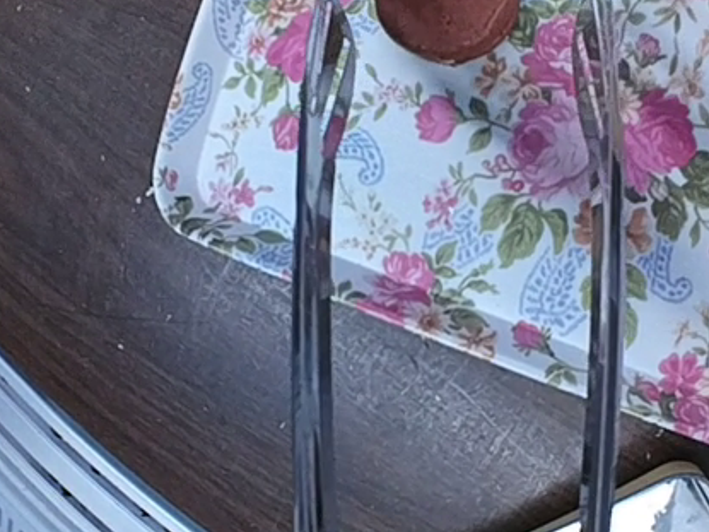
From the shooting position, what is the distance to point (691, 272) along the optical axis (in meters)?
0.160

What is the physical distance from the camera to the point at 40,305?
263mm

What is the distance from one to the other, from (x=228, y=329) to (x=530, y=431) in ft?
0.393

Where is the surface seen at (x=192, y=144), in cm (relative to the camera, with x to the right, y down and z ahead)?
(-6.2, -4.6, 21.2)

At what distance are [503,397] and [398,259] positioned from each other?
0.193 ft

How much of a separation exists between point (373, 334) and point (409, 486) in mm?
59

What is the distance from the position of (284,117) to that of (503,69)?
7.7 centimetres

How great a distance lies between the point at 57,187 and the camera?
0.821 ft

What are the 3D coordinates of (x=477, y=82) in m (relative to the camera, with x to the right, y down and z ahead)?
(0.038, -0.059, 0.177)

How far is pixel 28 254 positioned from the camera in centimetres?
26.2

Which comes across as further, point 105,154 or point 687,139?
point 105,154

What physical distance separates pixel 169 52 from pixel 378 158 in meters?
0.104

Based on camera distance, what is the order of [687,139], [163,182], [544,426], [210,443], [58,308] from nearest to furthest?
[687,139] < [544,426] < [163,182] < [210,443] < [58,308]

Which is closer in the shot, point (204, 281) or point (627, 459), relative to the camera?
point (627, 459)

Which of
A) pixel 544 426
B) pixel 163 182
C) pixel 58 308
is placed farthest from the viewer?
pixel 58 308

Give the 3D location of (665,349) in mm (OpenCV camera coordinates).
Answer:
(99, 26, 165)

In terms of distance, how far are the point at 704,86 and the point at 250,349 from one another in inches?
7.31

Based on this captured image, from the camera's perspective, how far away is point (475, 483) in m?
0.195

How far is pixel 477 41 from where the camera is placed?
0.158 meters

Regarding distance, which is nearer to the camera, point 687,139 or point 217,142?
point 687,139

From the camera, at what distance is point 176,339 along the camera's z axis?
0.764 feet

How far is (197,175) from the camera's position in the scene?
0.709 ft

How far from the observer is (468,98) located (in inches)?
7.01
